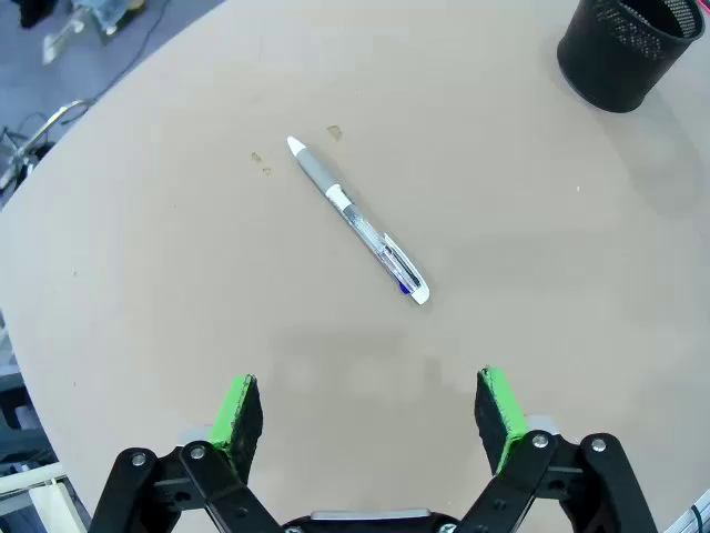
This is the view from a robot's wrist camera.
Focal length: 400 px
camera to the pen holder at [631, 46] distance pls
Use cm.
17 cm
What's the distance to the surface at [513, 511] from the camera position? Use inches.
3 in
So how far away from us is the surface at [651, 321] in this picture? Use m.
0.22 m
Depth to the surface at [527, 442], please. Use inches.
4 in
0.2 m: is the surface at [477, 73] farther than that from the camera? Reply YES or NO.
YES
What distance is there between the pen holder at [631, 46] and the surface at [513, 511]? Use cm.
24 cm
